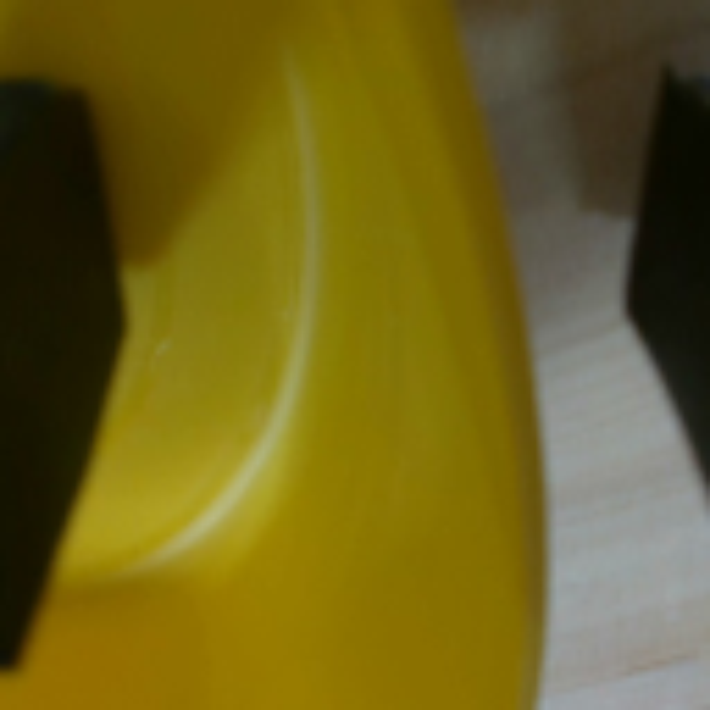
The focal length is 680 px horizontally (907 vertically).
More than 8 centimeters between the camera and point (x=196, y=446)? Yes
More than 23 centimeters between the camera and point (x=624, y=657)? No
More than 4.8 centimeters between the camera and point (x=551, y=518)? Yes
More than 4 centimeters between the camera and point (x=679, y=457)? Yes
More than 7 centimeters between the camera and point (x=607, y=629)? Yes
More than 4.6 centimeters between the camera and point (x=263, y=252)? Yes
